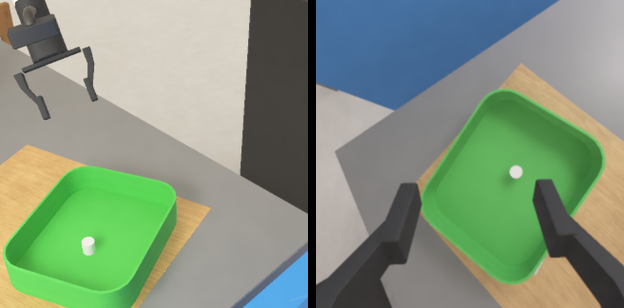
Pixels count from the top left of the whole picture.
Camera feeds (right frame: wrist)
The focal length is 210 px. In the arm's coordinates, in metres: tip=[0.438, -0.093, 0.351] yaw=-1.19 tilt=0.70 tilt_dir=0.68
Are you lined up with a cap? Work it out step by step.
Cap: at (515, 171)
Spot straight below the gripper: (512, 170)
Offset right in the picture ~ 0.006 m
Offset up in the picture ~ -0.003 m
Picture right, in the arm's axes = (cos(yaw), sin(yaw)) = (cos(-1.19), sin(-1.19)) = (0.372, -0.928)
Picture up, in the arm's axes = (-sin(yaw), cos(yaw)) = (0.928, 0.372)
Move = offset right * picture right + offset up * picture up = 0.006 * (0.372, -0.928) + (-0.003) * (0.928, 0.372) = (-0.001, -0.007) m
New position = tip + move = (0.438, -0.093) + (-0.001, -0.007) = (0.437, -0.100) m
Length of the move = sqrt((-0.001)**2 + (-0.007)**2) = 0.007 m
Lined up (within 0.02 m)? 0.007 < 0.02, so yes
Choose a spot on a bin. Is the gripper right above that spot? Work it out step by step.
Bin: at (498, 200)
Spot straight below the gripper: (512, 170)
Offset right in the picture ~ -0.031 m
Offset up in the picture ~ -0.062 m
Picture right, in the arm's axes = (cos(yaw), sin(yaw)) = (cos(-1.19), sin(-1.19)) = (0.372, -0.928)
Picture up, in the arm's axes = (-sin(yaw), cos(yaw)) = (0.928, 0.372)
Move = offset right * picture right + offset up * picture up = -0.031 * (0.372, -0.928) + (-0.062) * (0.928, 0.372) = (-0.069, 0.006) m
New position = tip + move = (0.438, -0.093) + (-0.069, 0.006) = (0.369, -0.087) m
Length of the move = sqrt((-0.069)**2 + 0.006**2) = 0.069 m
Lined up (within 0.02 m)? 0.069 >= 0.02, so no
